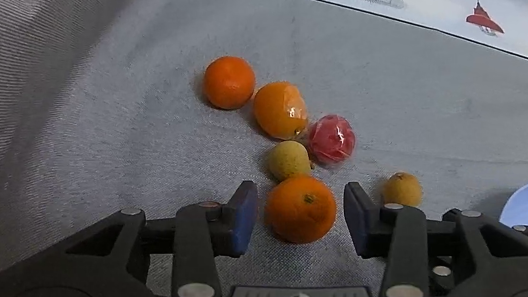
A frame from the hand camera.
Query: Please work out how wide the orange at (301, 208) is. No need to be exact.
Result: approximately 4 centimetres
Query: depth from camera for the orange at (301, 208)
No need to be exact.
Result: approximately 18 centimetres
Query: Which is the more distant of the small yellow-green fruit at (401, 189) and the grey cloth at (70, 55)?
Result: the small yellow-green fruit
